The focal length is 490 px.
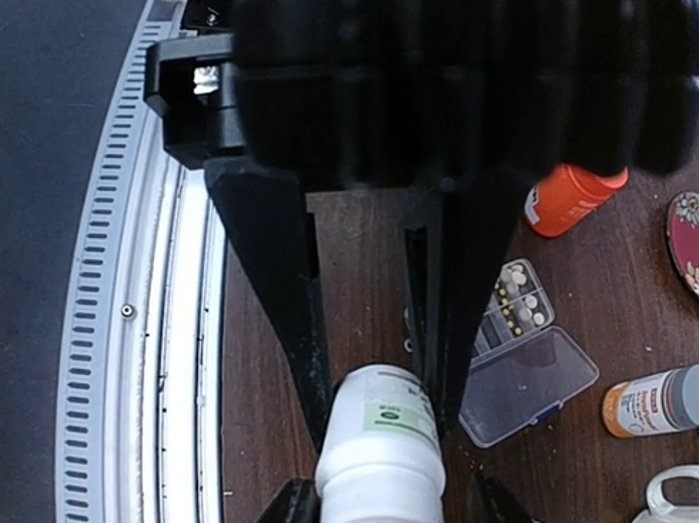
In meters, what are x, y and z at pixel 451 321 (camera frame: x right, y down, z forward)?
(0.023, 0.014, 0.108)

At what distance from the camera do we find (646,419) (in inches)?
13.23

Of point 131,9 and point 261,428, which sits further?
point 131,9

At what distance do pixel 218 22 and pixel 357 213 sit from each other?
0.847 feet

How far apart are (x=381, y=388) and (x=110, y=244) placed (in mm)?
328

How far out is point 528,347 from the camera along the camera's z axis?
15.34 inches

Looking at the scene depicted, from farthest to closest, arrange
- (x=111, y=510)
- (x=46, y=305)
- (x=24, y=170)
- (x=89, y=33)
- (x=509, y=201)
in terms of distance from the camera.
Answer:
1. (x=89, y=33)
2. (x=24, y=170)
3. (x=46, y=305)
4. (x=111, y=510)
5. (x=509, y=201)

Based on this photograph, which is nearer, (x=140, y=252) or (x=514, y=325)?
(x=140, y=252)

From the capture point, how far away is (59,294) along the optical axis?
1.123 feet

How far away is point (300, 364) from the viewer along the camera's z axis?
10.9 cm

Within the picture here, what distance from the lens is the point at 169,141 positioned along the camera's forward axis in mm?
112

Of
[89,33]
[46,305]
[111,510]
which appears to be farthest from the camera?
[89,33]

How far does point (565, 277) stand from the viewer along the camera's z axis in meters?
0.439

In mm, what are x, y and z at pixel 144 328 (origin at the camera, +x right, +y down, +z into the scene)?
(-158, 52, 350)

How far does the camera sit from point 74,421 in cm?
31.3

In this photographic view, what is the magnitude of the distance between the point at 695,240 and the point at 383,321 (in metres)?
0.417

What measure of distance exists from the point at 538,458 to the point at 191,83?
1.297ft

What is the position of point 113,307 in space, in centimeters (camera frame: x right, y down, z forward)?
(-18.5, 3.7, 34.9)

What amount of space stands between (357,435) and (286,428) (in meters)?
0.271

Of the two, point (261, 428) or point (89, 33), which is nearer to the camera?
point (261, 428)

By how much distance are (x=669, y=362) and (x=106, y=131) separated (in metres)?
0.610

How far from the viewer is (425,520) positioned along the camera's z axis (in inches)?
3.10

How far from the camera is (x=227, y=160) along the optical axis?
0.307ft
